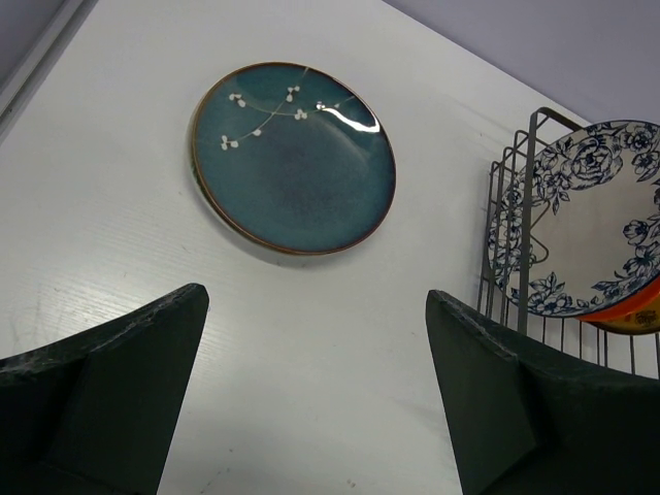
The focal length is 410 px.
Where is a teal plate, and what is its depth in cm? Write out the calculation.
Location: (294, 160)
Edge pixels: (193, 158), (393, 158)
Apparent span = 393 - 193 = 200 px
Actual span: about 21.2 cm
Distance = focal length * actual span / apparent span = 410 * 21.2 / 200 = 43.5 cm
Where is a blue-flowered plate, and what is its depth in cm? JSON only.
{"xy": [596, 179], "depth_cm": 40.4}
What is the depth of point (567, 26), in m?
0.562
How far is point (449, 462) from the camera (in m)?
0.416
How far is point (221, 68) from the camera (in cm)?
44.3
